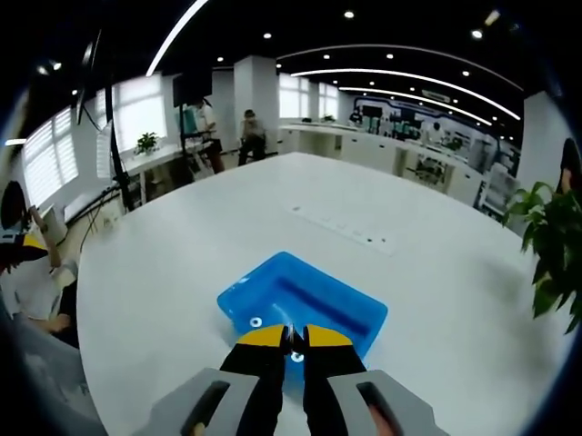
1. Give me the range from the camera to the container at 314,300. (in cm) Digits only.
25.7
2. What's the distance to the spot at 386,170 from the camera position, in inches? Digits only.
83.1
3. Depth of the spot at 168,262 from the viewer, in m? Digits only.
0.317
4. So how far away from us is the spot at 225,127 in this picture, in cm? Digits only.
378.7
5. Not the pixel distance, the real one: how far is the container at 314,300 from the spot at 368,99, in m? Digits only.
6.613
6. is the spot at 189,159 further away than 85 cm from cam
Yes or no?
Yes
